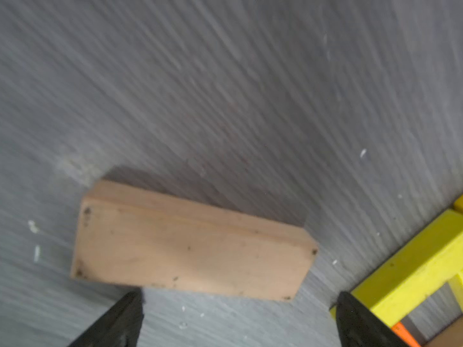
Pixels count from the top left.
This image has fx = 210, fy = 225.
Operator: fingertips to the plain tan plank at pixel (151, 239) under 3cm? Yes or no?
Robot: No.
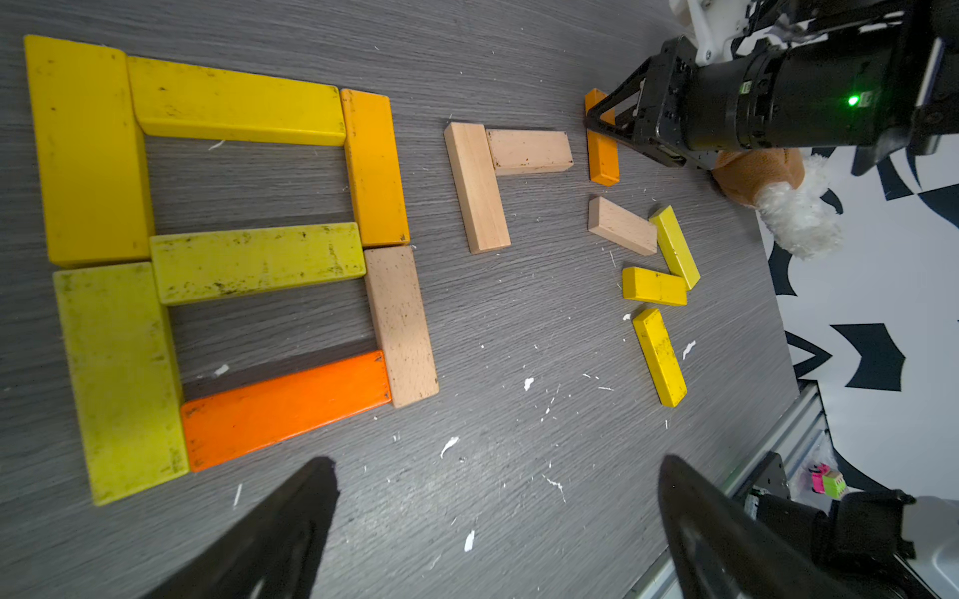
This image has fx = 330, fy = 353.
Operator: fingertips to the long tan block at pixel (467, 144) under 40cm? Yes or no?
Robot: Yes.
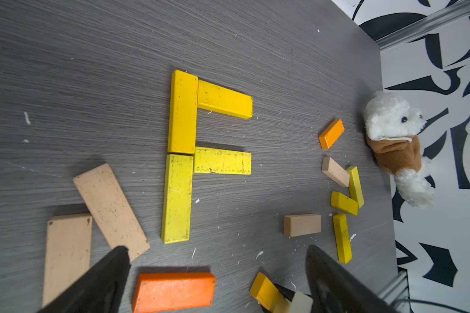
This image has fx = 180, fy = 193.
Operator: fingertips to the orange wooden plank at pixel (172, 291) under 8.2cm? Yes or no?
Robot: No.
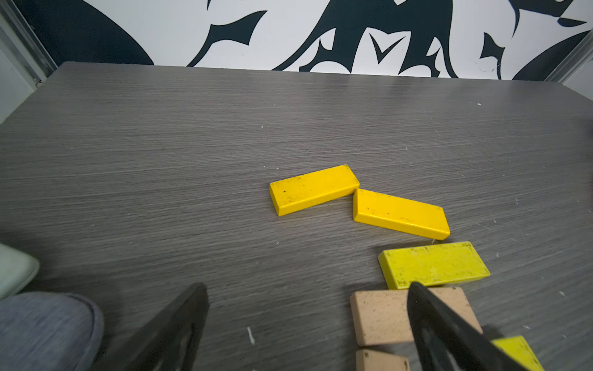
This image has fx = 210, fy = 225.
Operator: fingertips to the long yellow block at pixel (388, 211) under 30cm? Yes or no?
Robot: Yes.
